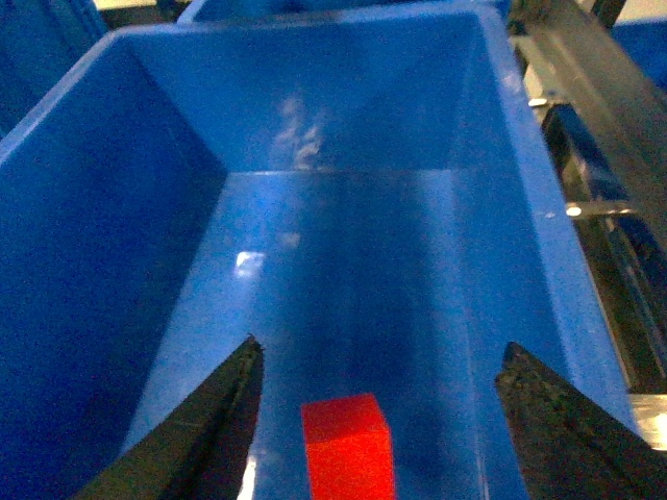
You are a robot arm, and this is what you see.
Compute the distance along the gripper's forward axis from the finger tips to the red magnetic block seen at x=349, y=451.
About 3.3 cm

In the direction the gripper is pointing, how far off is the large blue crate seen at x=344, y=240?
About 29.8 cm

how far left or right do the fingers have to go to be in line with the large blue crate seen at x=344, y=240
1.4 cm to the left

Where does the red magnetic block seen at x=349, y=451 sit laterally compared with the fingertips?
0.8 cm to the left

